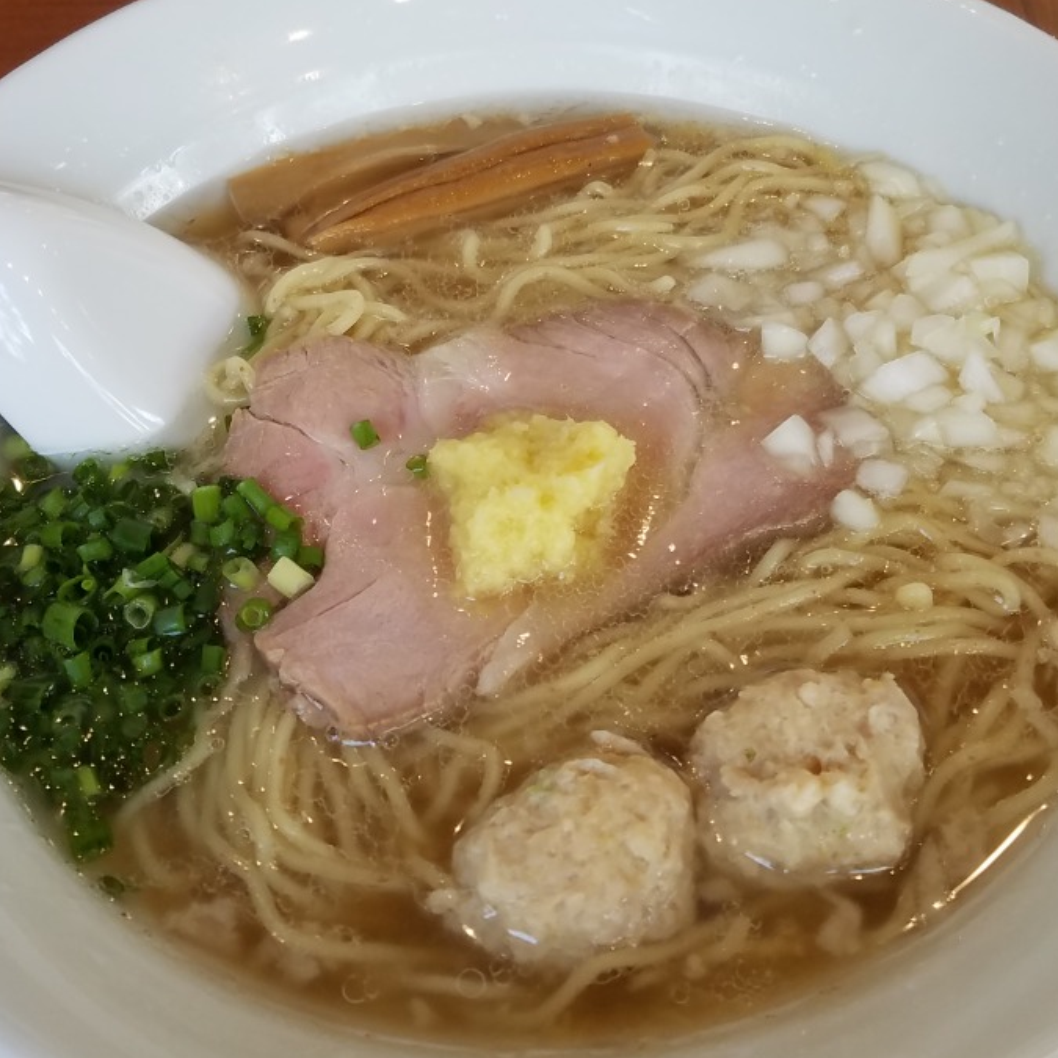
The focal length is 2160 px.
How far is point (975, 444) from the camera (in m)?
0.375
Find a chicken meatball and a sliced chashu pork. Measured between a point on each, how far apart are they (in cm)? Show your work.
Chicken meatball: pixel (577, 862), depth ≈ 30.7 cm
Sliced chashu pork: pixel (397, 530), depth ≈ 36.0 cm
Difference in the image plane ≈ 5.2 cm
Depth difference = 36.0 − 30.7 = 5.3 cm
Total distance = √(difference in the image plane² + depth difference²) = √(5.2² + 5.3²) = 7.4 cm
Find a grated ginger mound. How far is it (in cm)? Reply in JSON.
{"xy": [527, 499], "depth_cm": 34.9}
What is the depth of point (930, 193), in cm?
40.2
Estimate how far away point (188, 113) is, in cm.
40.0
